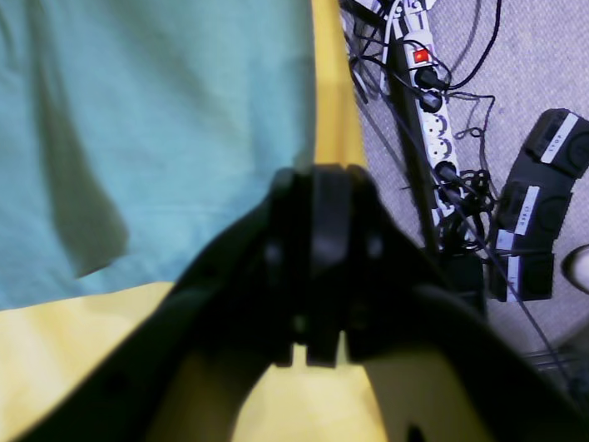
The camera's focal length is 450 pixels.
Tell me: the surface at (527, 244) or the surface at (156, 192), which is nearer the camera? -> The surface at (156, 192)
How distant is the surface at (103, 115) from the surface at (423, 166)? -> 750 mm
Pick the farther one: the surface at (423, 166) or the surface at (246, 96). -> The surface at (423, 166)
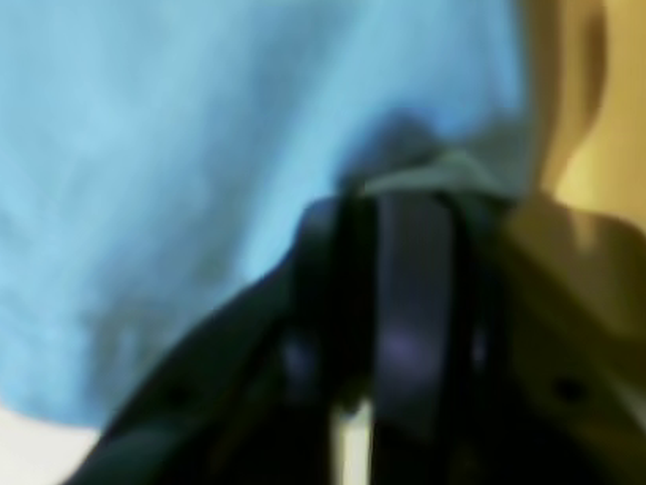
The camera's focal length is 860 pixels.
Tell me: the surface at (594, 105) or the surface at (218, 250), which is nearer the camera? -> The surface at (594, 105)
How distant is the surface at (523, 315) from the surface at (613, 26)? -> 43 mm
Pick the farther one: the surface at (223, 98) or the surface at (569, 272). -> The surface at (223, 98)
